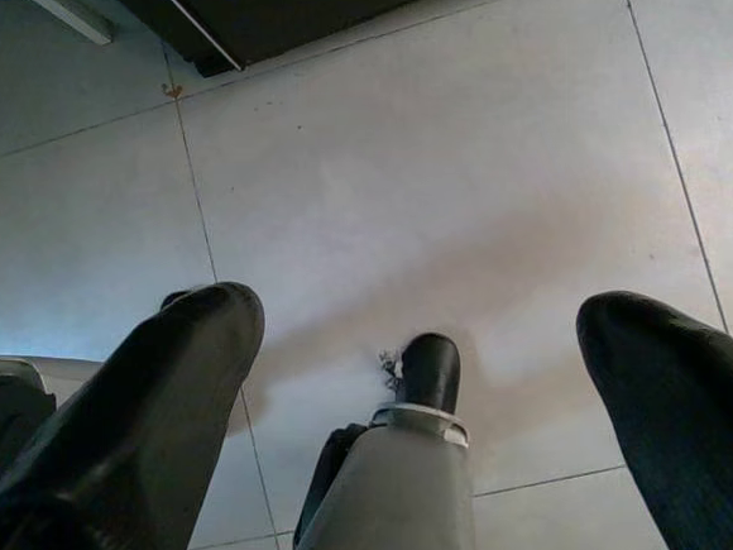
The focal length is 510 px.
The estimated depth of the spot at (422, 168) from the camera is 605 millimetres.
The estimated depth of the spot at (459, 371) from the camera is 594 millimetres.
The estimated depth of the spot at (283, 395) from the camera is 633 millimetres.
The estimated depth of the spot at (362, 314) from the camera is 618 millimetres.
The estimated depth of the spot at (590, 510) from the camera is 577 millimetres.
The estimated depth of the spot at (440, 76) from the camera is 599 millimetres.
